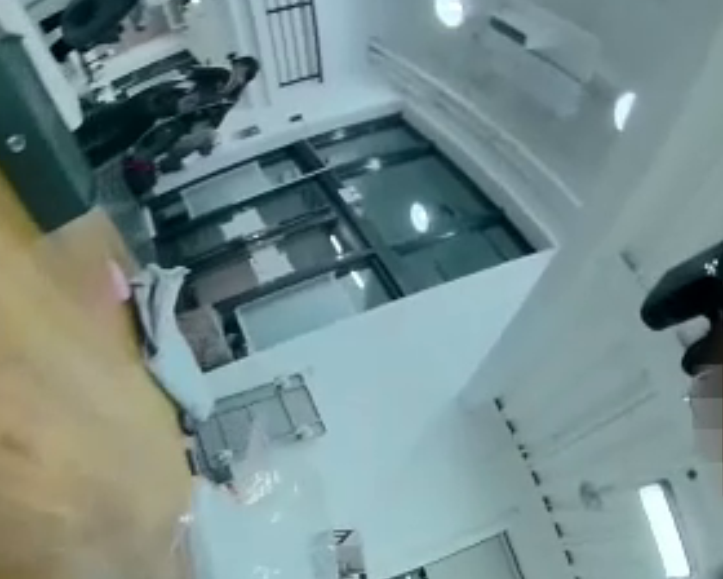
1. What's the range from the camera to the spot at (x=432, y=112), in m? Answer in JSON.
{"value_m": 6.421}
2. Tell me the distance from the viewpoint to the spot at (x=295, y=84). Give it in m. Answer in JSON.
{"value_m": 7.096}
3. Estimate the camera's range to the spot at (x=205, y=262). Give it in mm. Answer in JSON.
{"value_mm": 4951}
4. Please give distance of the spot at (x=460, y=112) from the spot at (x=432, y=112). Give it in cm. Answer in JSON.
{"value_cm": 55.7}
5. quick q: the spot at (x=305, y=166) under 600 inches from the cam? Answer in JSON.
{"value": true}
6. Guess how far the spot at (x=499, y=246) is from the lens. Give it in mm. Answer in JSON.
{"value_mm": 5456}
